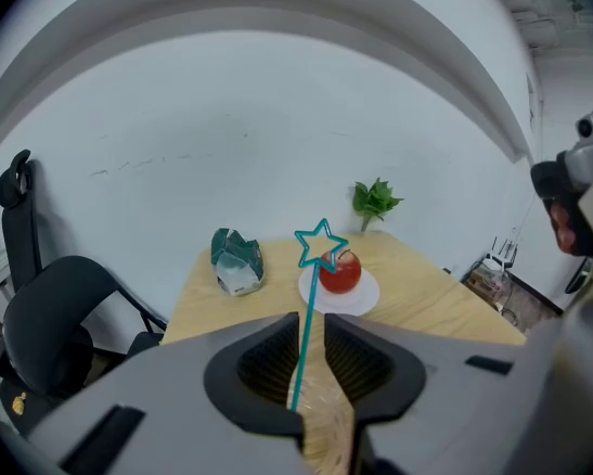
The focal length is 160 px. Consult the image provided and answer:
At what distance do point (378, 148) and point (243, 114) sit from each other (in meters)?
0.41

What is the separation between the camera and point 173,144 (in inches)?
13.28

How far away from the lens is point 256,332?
0.274 feet

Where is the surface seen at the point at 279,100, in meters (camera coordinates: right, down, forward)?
(-0.052, -0.352, 0.346)

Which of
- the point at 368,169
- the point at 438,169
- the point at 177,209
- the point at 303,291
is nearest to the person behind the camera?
the point at 303,291

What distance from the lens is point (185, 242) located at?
1.472ft

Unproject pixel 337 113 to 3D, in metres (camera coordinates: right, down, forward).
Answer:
(0.110, -0.352, 0.384)

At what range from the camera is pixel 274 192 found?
1.470 feet

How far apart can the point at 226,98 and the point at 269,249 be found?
0.41m

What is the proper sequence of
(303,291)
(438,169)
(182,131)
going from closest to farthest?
(303,291) < (182,131) < (438,169)

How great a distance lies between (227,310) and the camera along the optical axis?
10.63 inches

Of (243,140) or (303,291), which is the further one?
(243,140)

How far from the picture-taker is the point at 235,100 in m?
0.33

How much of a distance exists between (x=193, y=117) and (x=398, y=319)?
0.63 metres

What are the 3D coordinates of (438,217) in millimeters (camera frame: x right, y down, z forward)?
(707, -98, 643)

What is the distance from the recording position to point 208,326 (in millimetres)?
238

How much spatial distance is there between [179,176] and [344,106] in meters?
0.49

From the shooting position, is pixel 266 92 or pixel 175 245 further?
pixel 175 245

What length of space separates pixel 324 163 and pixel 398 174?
0.29 m

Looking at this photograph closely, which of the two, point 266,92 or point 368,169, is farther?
point 368,169

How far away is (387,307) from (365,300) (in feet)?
0.15

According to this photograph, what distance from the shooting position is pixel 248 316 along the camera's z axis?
10.34 inches

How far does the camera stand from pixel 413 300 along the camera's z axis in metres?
0.27
